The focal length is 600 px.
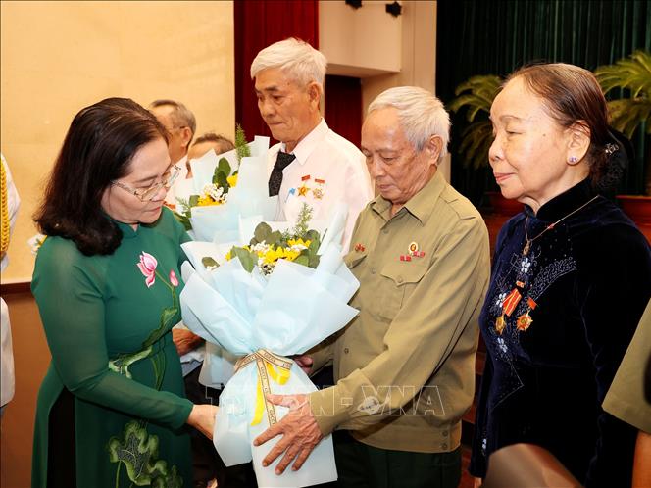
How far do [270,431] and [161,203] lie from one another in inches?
26.2

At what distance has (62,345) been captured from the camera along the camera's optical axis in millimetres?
1476

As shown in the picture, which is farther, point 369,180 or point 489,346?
point 369,180

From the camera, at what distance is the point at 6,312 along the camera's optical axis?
230cm

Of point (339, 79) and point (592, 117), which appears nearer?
point (592, 117)

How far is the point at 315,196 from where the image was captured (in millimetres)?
2623

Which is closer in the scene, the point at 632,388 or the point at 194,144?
the point at 632,388

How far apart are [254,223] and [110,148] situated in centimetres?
41

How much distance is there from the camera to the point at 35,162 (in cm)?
485

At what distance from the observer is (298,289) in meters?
1.41

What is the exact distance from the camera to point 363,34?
8.35 meters

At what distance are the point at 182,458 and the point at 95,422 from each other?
1.01 ft

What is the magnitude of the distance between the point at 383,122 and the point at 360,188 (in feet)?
2.95

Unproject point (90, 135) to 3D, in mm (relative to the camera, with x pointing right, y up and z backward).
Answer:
(-590, 272, -1520)

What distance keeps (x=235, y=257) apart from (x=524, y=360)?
71cm

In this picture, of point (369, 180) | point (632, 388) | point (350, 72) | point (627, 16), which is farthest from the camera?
point (350, 72)

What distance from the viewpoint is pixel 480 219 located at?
1.67m

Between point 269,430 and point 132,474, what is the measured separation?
0.48 metres

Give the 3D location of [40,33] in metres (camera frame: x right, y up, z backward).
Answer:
(-2.22, 1.64, -4.70)

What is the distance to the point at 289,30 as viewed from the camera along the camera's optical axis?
6848 mm

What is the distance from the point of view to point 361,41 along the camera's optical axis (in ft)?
27.4

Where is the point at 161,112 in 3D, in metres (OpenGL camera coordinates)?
(-0.99, 0.80, -3.65)

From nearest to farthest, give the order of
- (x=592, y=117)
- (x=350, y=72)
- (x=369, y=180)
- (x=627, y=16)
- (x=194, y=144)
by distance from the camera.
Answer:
1. (x=592, y=117)
2. (x=369, y=180)
3. (x=194, y=144)
4. (x=627, y=16)
5. (x=350, y=72)
